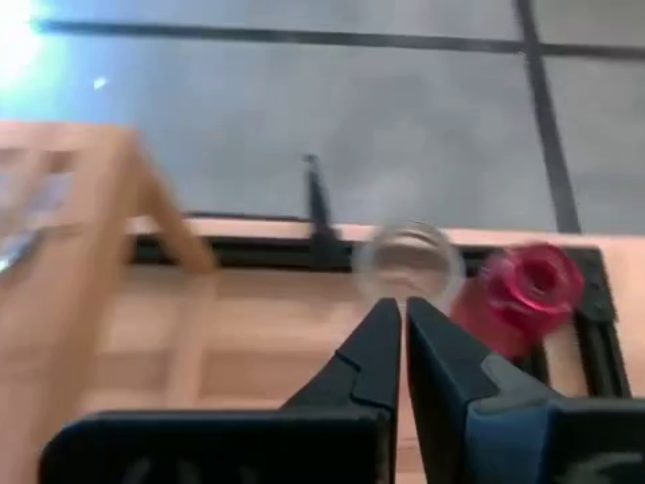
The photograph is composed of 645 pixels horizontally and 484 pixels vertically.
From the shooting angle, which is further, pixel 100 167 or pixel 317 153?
pixel 317 153

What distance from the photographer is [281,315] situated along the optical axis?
0.336m

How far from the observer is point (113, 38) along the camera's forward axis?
5.647 ft

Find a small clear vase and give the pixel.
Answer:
[409, 260]

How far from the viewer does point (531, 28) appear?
1705 millimetres

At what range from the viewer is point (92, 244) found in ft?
0.594

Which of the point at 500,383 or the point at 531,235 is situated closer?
the point at 500,383

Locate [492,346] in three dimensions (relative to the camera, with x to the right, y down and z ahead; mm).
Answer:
(93, 57, 231)

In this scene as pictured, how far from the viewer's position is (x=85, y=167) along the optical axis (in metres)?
0.196

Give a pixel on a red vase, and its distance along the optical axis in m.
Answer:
(534, 285), 0.211 m

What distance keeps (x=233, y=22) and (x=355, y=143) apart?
2.504 feet

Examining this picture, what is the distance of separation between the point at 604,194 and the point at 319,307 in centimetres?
138.3

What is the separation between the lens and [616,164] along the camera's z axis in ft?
4.579

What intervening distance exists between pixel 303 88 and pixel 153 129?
53.2 centimetres

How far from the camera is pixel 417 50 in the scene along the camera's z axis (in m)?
1.665

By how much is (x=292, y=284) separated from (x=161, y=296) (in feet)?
0.330

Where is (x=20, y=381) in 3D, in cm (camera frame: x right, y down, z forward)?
(-10.2, 4.7, 15.5)

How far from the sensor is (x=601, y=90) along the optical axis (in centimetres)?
154.7

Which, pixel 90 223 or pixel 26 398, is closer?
pixel 26 398
